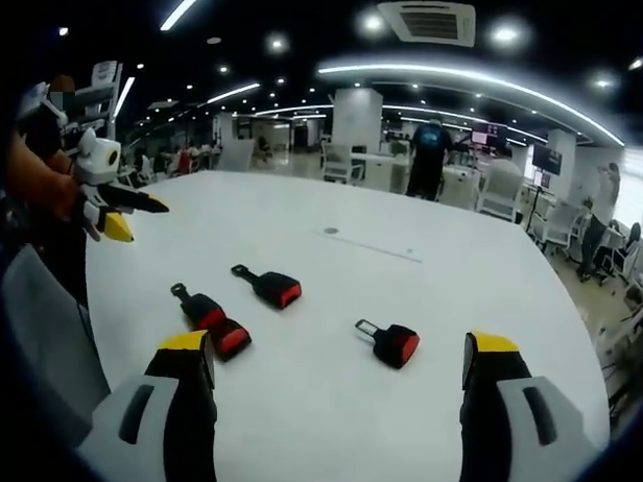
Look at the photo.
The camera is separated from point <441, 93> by 361.9cm.
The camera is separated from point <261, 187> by 112.7cm.
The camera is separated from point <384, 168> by 286.7cm.
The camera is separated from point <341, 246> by 53.9cm.
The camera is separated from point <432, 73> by 302.8cm.
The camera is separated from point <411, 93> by 405.2cm.
